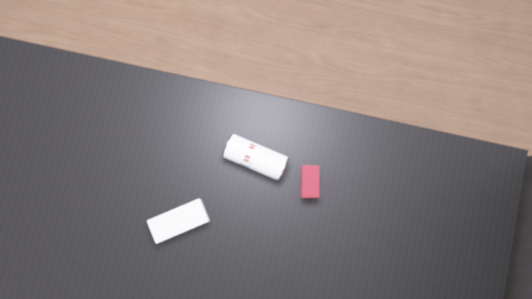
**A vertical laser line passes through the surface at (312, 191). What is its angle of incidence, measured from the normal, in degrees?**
0°

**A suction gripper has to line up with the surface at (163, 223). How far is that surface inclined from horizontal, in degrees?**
0°

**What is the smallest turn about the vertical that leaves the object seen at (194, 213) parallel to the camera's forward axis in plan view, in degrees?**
63°

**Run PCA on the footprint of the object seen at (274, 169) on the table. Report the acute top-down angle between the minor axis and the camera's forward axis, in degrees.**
23°

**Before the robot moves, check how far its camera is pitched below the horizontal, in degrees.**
84°

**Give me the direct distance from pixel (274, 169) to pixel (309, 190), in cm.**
8.6cm

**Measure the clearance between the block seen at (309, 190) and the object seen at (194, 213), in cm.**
20.1cm

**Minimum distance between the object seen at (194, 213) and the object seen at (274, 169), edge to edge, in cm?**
10.1cm

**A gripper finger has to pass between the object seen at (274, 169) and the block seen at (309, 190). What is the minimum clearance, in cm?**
3.0cm

